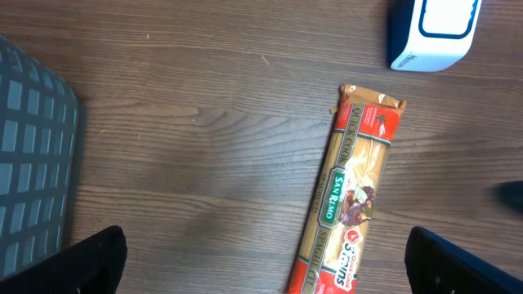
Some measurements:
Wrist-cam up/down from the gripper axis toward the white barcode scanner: up
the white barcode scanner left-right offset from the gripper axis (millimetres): right 221
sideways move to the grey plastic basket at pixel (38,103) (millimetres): left 227
